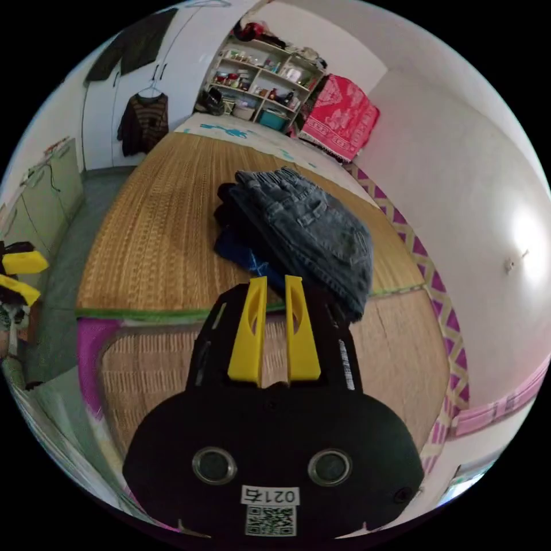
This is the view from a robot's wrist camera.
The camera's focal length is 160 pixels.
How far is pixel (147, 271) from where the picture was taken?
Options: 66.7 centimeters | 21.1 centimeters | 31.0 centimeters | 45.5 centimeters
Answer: 31.0 centimeters
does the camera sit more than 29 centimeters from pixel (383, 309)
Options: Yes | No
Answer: Yes
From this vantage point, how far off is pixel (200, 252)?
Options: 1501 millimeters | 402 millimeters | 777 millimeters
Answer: 402 millimeters
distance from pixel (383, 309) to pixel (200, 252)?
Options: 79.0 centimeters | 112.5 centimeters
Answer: 79.0 centimeters
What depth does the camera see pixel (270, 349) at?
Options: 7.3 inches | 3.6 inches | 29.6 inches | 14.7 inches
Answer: 14.7 inches
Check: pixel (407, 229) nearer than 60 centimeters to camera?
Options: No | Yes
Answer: No
